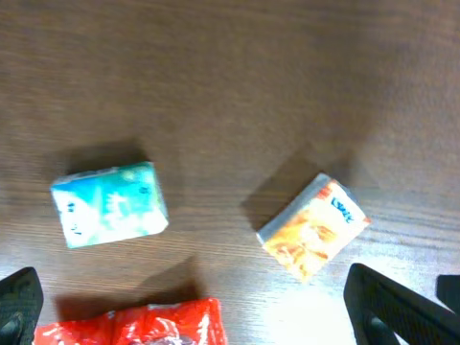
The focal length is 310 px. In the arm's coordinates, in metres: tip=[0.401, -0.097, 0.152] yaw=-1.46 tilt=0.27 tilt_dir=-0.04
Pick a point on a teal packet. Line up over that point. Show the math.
Teal packet: pixel (108, 200)
Going straight down, the gripper lands at: (186, 177)
Gap right in the image ~ -0.056 m
Gap up in the image ~ -0.011 m
Image right, in the arm's axes = (cos(yaw), sin(yaw)) = (cos(-1.46), sin(-1.46)) = (0.111, -0.994)
Image up, in the arm's axes = (-sin(yaw), cos(yaw)) = (0.994, 0.111)
Move = gap right * image right + gap up * image up = -0.056 * (0.111, -0.994) + (-0.011) * (0.994, 0.111) = (-0.017, 0.054) m
Target = tip + move = (0.401, -0.097) + (-0.017, 0.054) = (0.384, -0.043) m
Distance to move = sqrt((-0.017)**2 + 0.054**2) = 0.057 m
Already lined up (within 0.02 m)? 0.057 >= 0.02, so no
